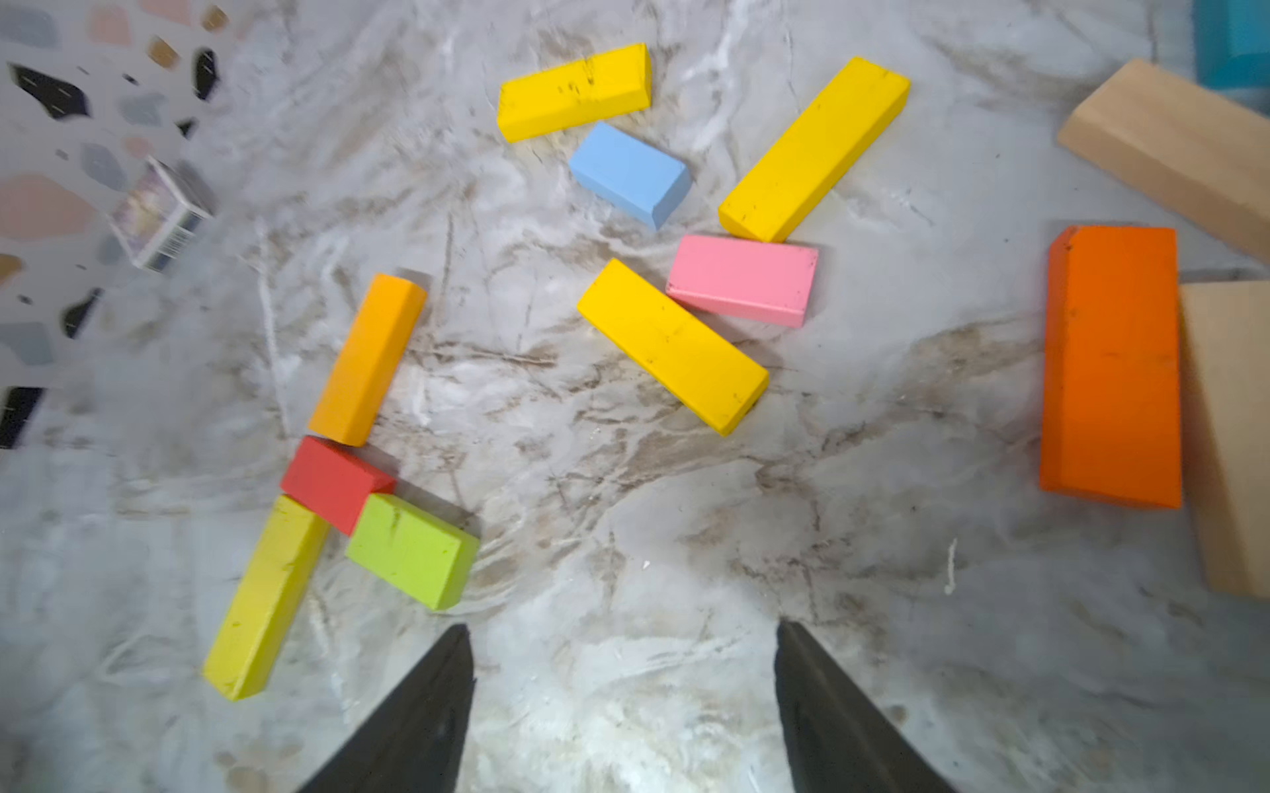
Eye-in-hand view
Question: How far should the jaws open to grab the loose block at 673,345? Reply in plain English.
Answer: 3.0 centimetres

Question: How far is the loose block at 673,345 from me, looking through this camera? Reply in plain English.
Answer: Maybe 19.2 centimetres.

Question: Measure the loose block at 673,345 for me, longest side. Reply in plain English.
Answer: It comes to about 9.1 centimetres.

